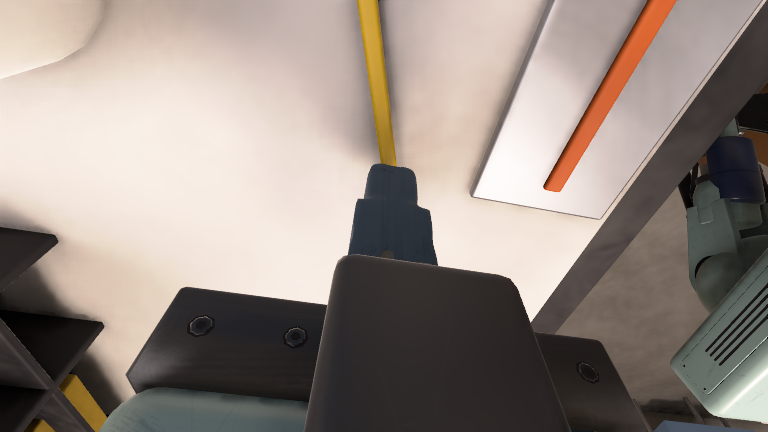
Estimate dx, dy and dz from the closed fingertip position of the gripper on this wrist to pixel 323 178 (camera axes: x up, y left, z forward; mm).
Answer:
(10, 36, 34)

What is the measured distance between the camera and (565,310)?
0.382 meters

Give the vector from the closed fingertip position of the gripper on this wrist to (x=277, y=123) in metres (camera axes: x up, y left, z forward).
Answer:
(0.036, 0.056, 0.015)

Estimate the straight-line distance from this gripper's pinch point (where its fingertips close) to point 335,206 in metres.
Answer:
0.056

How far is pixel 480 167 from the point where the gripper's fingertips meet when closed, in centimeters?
5.7

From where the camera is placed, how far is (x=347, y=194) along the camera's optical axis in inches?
7.81

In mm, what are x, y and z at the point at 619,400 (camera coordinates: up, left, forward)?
(-37, -47, 68)

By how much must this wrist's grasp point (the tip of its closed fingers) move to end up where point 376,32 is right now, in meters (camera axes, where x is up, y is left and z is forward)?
(0.064, 0.005, -0.018)

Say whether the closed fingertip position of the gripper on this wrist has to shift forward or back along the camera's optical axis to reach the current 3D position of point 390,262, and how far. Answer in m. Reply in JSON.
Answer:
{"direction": "back", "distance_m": 0.102}

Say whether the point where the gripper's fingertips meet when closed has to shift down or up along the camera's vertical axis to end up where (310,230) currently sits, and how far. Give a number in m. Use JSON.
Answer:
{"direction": "down", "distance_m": 0.021}

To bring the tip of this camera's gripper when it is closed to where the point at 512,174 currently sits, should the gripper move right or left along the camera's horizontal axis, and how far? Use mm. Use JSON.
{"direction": "right", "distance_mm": 66}

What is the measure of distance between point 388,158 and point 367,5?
6.8 cm

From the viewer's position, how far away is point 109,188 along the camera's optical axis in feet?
0.656

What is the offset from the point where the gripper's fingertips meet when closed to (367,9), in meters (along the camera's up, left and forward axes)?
(0.070, 0.008, -0.023)

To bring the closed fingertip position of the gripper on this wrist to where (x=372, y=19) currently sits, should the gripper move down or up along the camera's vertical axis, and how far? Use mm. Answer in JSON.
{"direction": "up", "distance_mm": 68}

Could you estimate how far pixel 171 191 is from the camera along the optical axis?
20.0cm

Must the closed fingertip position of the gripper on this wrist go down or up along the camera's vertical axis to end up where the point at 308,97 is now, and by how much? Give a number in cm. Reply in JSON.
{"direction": "up", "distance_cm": 4.6}

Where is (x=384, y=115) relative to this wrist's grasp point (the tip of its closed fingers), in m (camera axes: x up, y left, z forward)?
(0.036, 0.002, 0.003)
